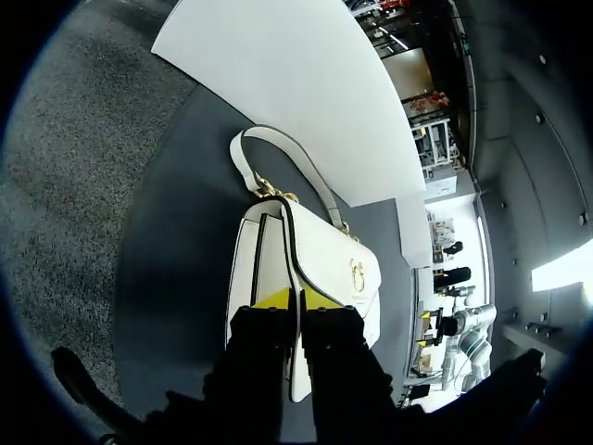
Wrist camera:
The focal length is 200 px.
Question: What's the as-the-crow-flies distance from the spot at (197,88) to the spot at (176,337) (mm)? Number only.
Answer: 216

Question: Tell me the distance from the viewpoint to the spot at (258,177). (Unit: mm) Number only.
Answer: 173

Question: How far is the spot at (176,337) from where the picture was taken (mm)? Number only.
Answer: 98

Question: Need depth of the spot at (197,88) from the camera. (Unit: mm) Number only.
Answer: 143

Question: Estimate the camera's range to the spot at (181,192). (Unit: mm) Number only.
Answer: 126

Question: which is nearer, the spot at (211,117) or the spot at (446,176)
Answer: spot at (211,117)

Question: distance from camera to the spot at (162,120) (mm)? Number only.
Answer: 116

